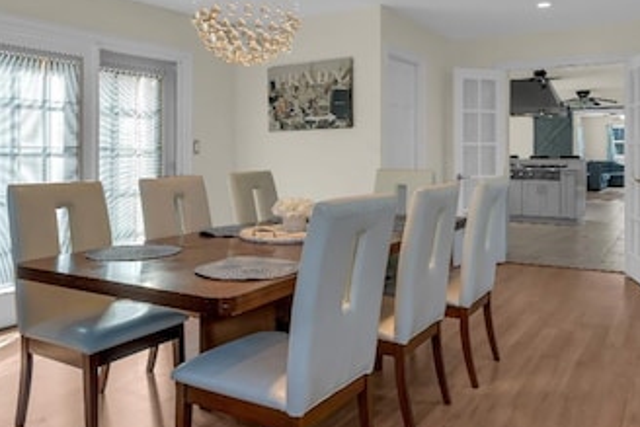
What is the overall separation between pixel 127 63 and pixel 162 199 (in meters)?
2.01

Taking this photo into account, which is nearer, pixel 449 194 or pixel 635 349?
pixel 449 194

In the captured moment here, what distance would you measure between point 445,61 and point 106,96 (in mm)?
3513

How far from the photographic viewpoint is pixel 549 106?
31.2 ft

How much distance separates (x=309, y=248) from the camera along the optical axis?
1.65m

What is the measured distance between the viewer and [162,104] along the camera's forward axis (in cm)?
495

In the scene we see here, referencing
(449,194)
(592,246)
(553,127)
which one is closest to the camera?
(449,194)

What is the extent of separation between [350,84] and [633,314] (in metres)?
2.79

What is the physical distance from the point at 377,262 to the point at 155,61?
3615 millimetres

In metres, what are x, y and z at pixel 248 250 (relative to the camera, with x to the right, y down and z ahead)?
(-0.30, 0.15, 2.45)

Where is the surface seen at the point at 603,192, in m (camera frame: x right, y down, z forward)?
(7.14, -0.56, 13.71)

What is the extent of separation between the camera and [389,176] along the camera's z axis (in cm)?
383

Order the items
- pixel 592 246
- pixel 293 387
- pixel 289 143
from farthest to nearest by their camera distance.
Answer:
pixel 592 246, pixel 289 143, pixel 293 387

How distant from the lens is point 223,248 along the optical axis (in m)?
2.51

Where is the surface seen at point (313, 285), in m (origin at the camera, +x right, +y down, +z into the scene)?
(-0.01, 0.20, 1.67)

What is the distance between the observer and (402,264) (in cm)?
227

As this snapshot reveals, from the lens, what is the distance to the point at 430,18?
16.6ft

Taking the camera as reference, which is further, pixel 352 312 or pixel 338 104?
pixel 338 104

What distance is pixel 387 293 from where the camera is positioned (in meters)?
3.32

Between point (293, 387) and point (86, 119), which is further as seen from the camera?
point (86, 119)

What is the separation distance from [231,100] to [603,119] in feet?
43.0

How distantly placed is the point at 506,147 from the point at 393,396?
390cm

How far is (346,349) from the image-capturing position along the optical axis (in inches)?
74.3
